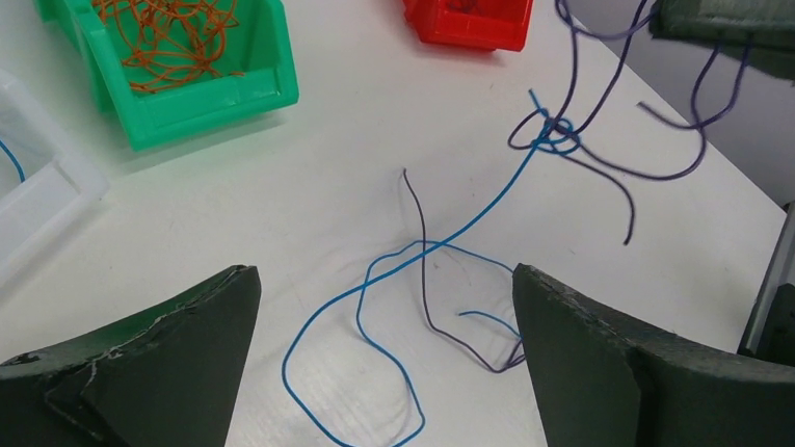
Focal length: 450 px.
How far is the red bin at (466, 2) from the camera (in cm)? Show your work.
Real size ≈ 13.3 cm
Edges: (405, 8), (530, 8)
Size in pixels = 530 - 405 = 125 px
Distance from the camera = focal length · real size / size in pixels = 450 · 13.3 / 125 = 47.9 cm
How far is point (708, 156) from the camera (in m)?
0.587
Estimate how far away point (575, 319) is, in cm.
9.9
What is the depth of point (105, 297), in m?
0.244
